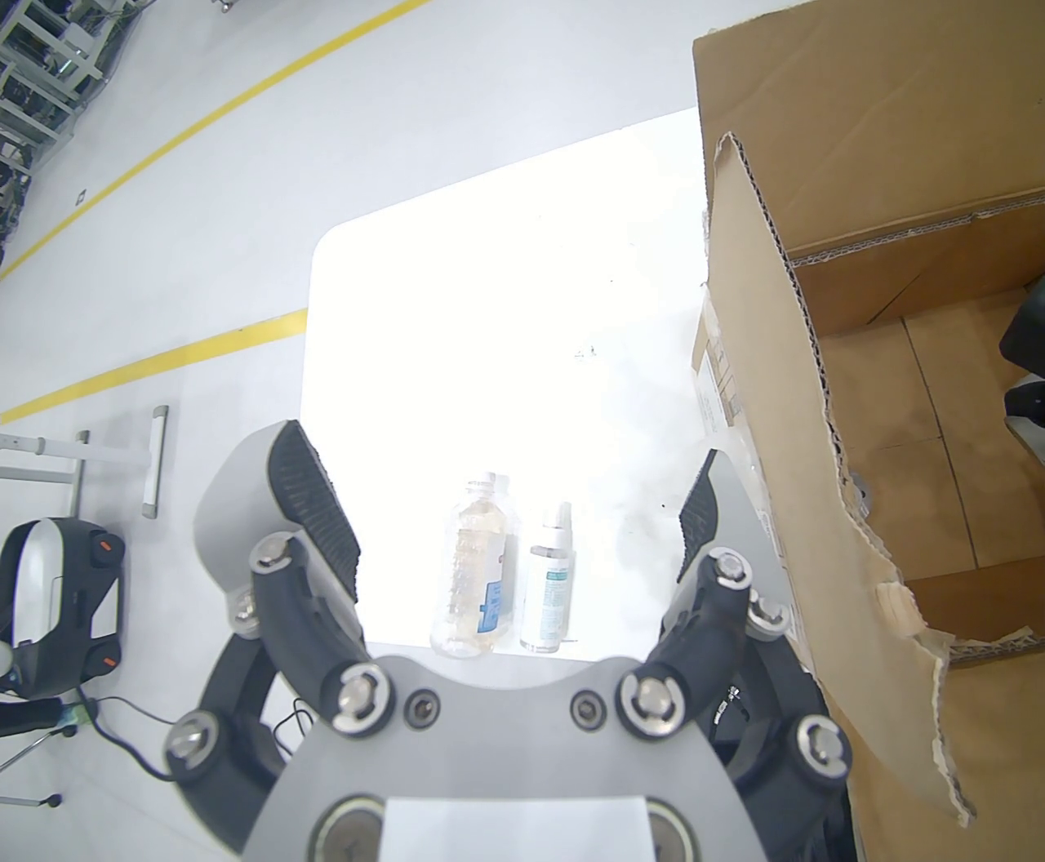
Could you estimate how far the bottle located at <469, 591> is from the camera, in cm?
Roughly 38.5 centimeters.

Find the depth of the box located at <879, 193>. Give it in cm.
Roughly 19.8 centimeters.

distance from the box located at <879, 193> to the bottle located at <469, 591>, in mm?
Roughly 423 millimeters.

